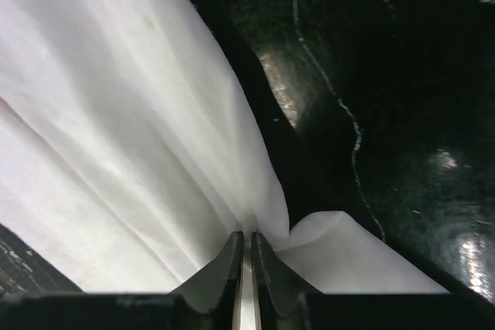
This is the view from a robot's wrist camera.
hand lined up w/ the white cloth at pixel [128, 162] to within 0.042 m? True or false?
Answer:
false
